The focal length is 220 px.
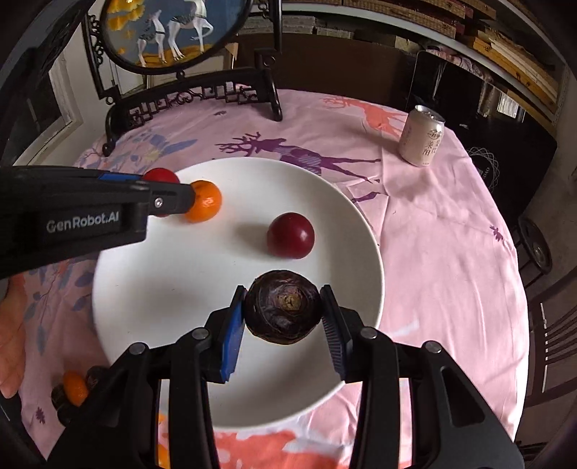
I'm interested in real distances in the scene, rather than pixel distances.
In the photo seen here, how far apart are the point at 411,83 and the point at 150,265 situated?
1.11 metres

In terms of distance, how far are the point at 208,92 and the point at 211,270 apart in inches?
15.16

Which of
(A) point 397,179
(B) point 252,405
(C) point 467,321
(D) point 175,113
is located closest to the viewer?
(B) point 252,405

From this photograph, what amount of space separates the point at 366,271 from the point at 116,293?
0.22m

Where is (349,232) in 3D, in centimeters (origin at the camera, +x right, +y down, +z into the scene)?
(5.8, -0.3, 19.4)

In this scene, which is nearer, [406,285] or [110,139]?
[406,285]

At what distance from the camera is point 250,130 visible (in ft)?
1.13

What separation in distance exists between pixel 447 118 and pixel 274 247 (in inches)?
41.52

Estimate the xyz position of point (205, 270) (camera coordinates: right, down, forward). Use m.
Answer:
(-0.072, 0.031, 0.191)

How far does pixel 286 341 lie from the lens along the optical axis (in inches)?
4.00

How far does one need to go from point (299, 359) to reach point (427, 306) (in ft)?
0.42

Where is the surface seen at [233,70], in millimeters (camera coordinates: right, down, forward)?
(-102, -323, 339)

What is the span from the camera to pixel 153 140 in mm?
337

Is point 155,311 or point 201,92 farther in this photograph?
point 201,92

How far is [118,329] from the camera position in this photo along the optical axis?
0.451 ft

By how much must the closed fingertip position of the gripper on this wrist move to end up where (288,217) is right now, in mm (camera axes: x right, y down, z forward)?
(1, -51, 51)

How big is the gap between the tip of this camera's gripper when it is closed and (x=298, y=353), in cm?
5.7

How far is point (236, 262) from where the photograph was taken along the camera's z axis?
19.6 centimetres

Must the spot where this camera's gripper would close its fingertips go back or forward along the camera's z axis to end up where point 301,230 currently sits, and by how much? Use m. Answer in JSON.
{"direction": "forward", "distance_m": 0.047}

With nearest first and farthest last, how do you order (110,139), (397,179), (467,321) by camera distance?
(467,321), (397,179), (110,139)

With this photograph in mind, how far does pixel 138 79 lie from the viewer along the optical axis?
92.6 centimetres

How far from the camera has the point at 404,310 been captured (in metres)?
0.17

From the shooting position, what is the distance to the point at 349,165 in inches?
11.27

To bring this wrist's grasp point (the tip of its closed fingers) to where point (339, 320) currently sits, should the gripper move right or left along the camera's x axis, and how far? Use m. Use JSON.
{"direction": "right", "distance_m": 0.021}

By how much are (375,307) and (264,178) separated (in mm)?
172

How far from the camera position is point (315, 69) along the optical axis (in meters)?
0.80

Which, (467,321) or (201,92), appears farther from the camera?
(201,92)
